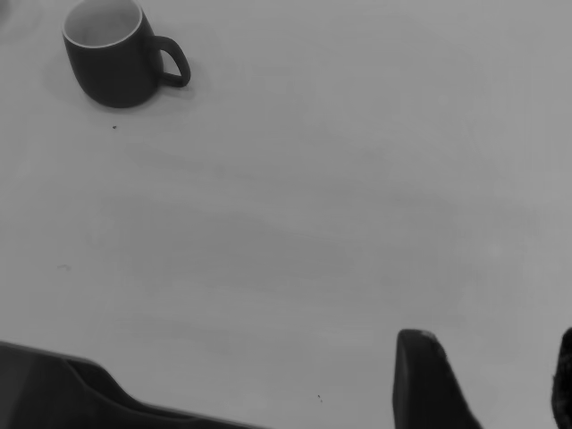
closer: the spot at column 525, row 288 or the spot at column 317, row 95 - the spot at column 525, row 288
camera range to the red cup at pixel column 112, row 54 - 0.530 m
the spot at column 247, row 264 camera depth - 0.503 m
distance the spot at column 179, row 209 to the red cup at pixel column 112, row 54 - 0.163 m
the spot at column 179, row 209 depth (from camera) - 0.534 m
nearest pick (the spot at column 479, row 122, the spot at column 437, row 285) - the spot at column 437, row 285
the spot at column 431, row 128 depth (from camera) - 0.573 m
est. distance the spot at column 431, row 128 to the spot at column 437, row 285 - 0.178 m
